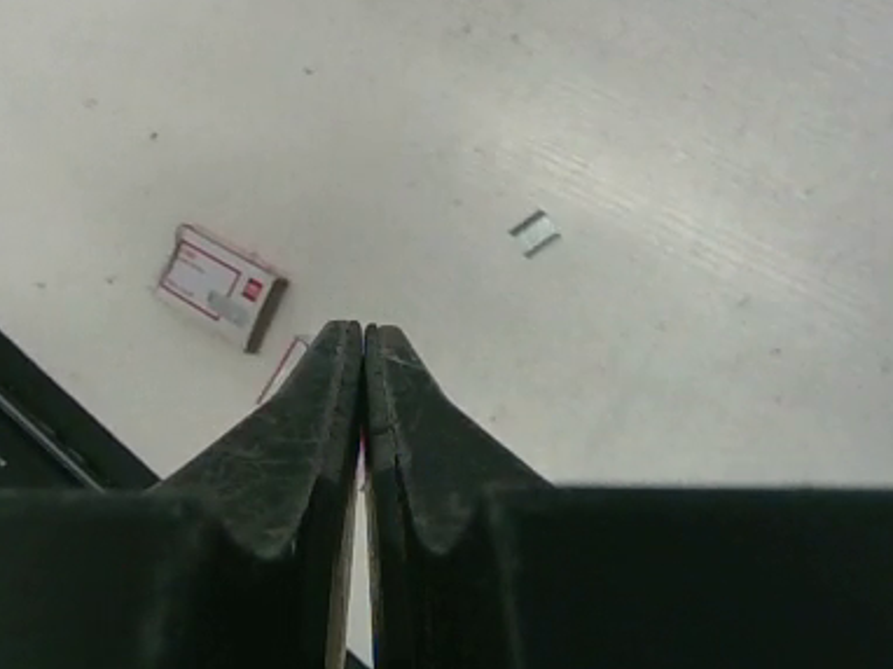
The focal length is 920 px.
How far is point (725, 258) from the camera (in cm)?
36.6
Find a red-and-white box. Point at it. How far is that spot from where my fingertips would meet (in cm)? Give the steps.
Where the fingertips would meet: at (360, 340), depth ≈ 14.9 cm
Red-and-white box: at (220, 286), depth ≈ 45.0 cm
Forward = object depth - fingertip depth = 45.0 - 14.9 = 30.1 cm
Right of the fingertips ≈ -7.4 cm
Down from the fingertips ≈ 1.2 cm
Straight-line distance = √(forward² + right² + down²) = √(30.1² + (-7.4)² + 1.2²) = 31.0 cm
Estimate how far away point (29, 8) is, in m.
0.560
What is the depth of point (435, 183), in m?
0.424
